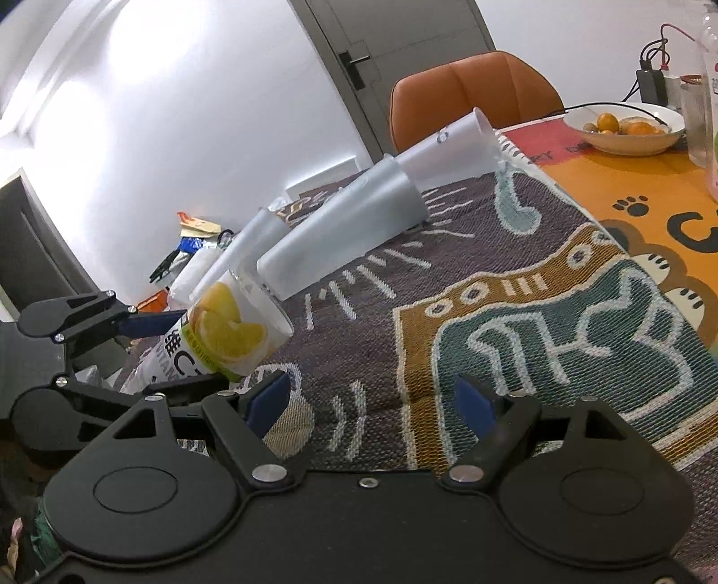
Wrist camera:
The direct distance between the patterned cloth at (516, 314) and the spot at (485, 103) works out to 0.780 meters.
The direct distance between the spot at (423, 224) and the spot at (320, 262) works out to 0.118 meters.
The direct distance between the spot at (427, 412) and the spot at (152, 228) works out to 2.484 meters.
The direct distance between the spot at (535, 275) and the spot at (405, 398) works out to 0.131 meters.
In camera coordinates, the patterned cloth at (516, 314) has a depth of 0.202 meters.
Measured from the camera, the spot at (423, 224) sits behind the spot at (427, 412) by 0.174 meters.
The distance from the camera to the spot at (485, 103) is 0.740 meters.
Measured from the camera, the closer of the spot at (320, 262) and the spot at (152, 228) is the spot at (320, 262).
